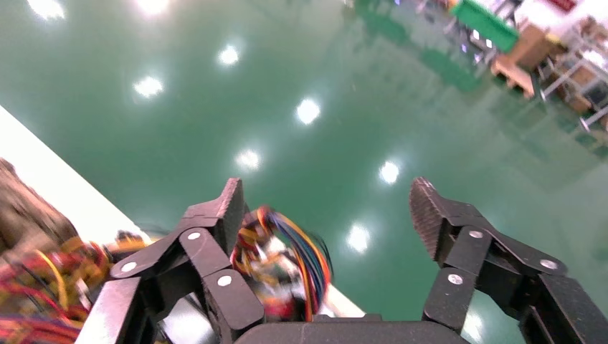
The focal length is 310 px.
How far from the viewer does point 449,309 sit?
0.244 feet

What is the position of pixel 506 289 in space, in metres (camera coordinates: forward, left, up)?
(0.100, -0.065, -0.037)

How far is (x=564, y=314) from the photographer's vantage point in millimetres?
77

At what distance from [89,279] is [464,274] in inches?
9.42

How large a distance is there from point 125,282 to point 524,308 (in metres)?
0.12

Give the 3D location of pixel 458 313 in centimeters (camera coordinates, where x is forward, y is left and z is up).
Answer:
(7.3, -3.6, -3.3)

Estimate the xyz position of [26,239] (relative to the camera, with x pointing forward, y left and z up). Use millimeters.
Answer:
(221, 200, -46)

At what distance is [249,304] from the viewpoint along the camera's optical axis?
7.6 cm

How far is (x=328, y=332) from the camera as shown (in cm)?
6.4

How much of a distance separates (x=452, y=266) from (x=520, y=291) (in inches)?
1.14

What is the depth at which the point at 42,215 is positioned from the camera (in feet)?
0.76

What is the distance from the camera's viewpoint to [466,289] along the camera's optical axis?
80mm

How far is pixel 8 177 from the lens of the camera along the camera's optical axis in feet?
0.77

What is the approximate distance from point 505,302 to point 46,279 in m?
0.27

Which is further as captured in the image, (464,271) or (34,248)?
(34,248)

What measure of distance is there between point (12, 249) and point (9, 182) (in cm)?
5.2

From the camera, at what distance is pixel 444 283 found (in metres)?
0.08

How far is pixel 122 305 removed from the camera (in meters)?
0.08

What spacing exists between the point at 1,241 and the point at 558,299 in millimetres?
310
